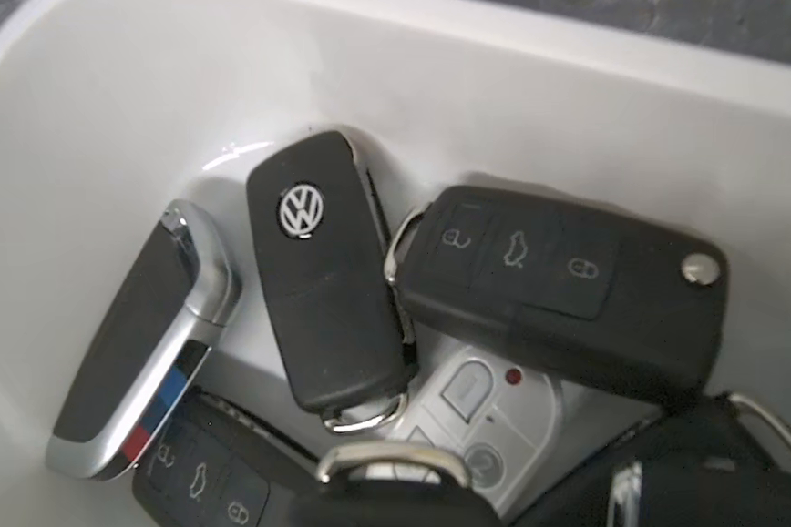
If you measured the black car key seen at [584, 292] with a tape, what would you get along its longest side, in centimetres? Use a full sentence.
The real-world length of the black car key seen at [584, 292] comes to approximately 6.4 centimetres.

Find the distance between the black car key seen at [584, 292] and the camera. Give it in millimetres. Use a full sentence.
In camera coordinates, the black car key seen at [584, 292] has a depth of 121 millimetres.

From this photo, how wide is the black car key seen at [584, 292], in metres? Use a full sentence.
The black car key seen at [584, 292] measures 0.033 metres across.

